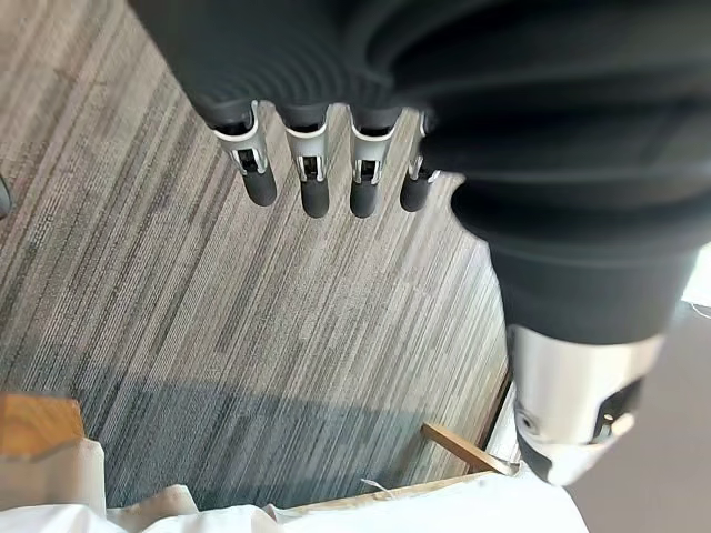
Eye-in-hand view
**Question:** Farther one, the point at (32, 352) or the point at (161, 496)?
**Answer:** the point at (32, 352)

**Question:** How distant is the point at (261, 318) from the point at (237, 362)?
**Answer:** about 10.4 cm

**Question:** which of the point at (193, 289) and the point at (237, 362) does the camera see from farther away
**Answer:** the point at (237, 362)

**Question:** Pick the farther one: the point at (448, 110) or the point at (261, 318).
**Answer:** the point at (261, 318)

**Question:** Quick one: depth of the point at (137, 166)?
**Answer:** about 52.9 cm

